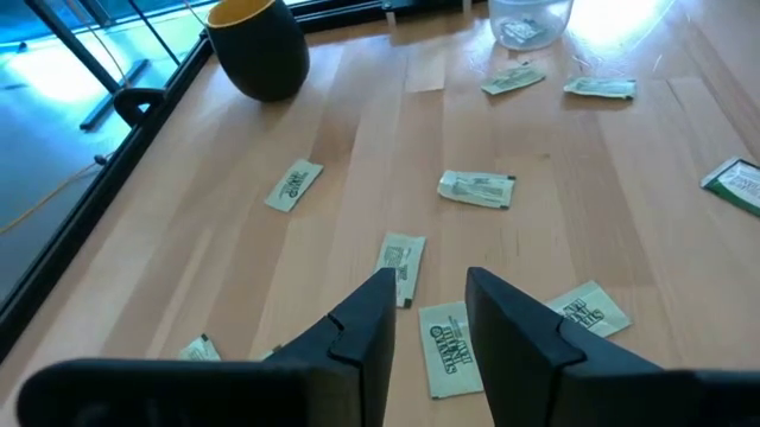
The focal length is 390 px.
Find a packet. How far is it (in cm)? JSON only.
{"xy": [449, 348], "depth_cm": 25.5}
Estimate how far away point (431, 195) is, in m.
0.339
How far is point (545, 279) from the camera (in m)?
0.269
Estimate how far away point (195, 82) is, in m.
0.576
